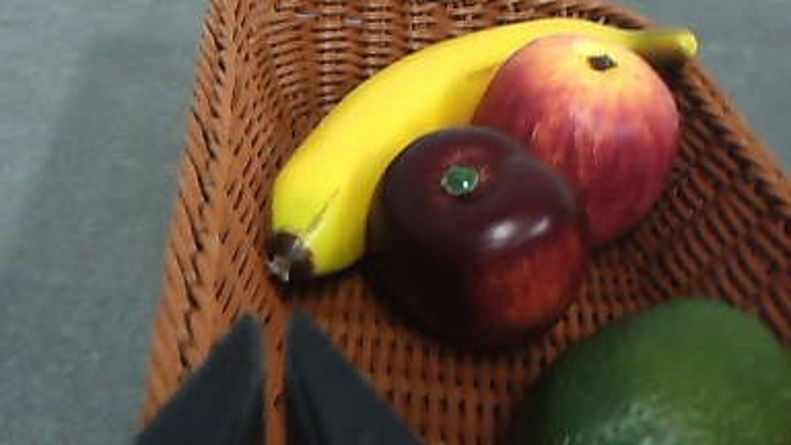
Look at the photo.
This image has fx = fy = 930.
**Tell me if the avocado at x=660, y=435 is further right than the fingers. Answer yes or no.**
yes

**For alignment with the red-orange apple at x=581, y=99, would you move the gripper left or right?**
right

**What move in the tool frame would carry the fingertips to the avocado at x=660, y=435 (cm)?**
right by 8.6 centimetres; down by 7.2 centimetres; forward by 7.0 centimetres

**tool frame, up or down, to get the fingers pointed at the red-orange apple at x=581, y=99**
down

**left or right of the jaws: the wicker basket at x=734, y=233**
right

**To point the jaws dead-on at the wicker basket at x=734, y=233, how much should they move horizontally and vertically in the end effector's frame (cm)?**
right by 14.9 centimetres; down by 7.3 centimetres

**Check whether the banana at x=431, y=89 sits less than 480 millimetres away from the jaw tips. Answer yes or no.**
yes

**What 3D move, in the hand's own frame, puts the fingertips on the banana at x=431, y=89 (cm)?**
right by 5.7 centimetres; down by 4.2 centimetres; forward by 22.4 centimetres

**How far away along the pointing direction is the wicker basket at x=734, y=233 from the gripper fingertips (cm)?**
16.9 centimetres

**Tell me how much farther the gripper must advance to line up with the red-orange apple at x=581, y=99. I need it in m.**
0.190 metres

